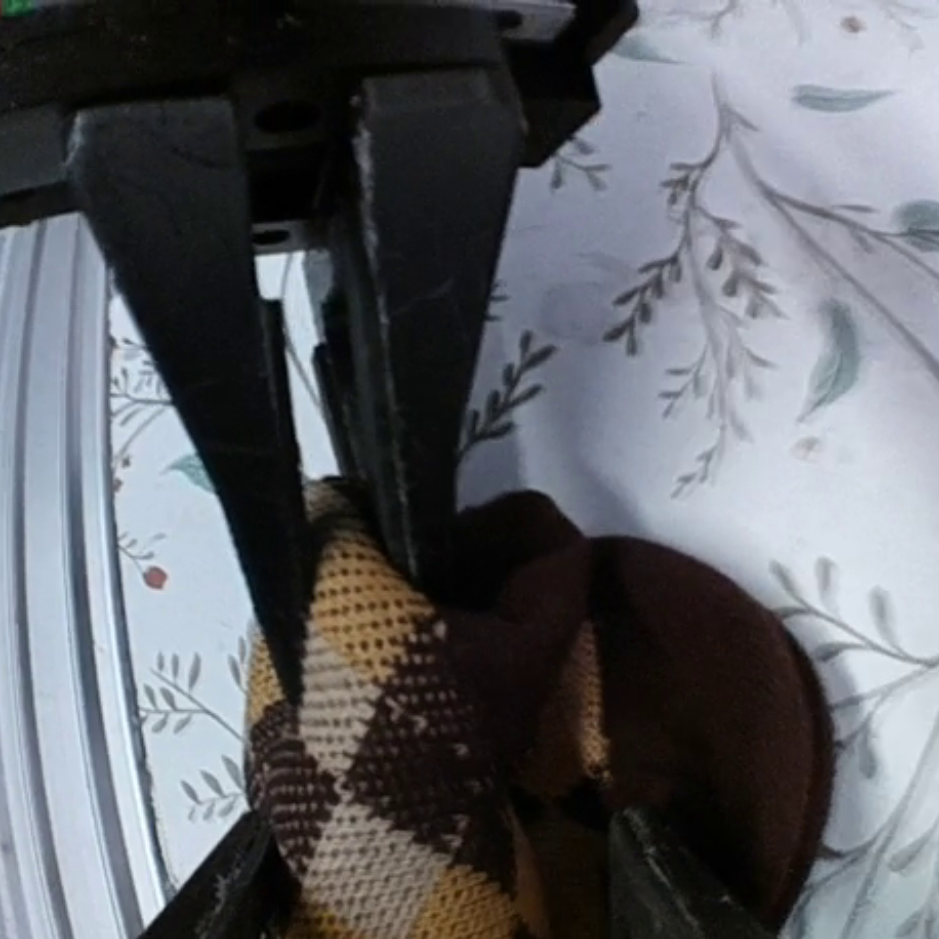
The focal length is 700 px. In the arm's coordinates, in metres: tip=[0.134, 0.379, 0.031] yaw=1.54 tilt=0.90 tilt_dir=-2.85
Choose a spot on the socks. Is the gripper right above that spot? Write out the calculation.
Socks: pixel (400, 821)
Where the gripper would land: (453, 844)
Offset right in the picture ~ 0.004 m
Offset up in the picture ~ 0.005 m
Picture right, in the arm's axes = (cos(yaw), sin(yaw)) = (cos(1.54), sin(1.54)) = (0.031, 1.000)
Picture up, in the arm's axes = (-sin(yaw), cos(yaw)) = (-1.000, 0.031)
Move = offset right * picture right + offset up * picture up = 0.004 * (0.031, 1.000) + 0.005 * (-1.000, 0.031) = (-0.005, 0.004) m
Goal = tip + move = (0.134, 0.379) + (-0.005, 0.004) = (0.129, 0.383) m
Distance to move = sqrt((-0.005)**2 + 0.004**2) = 0.006 m
Lined up (within 0.02 m)? 0.006 < 0.02, so yes
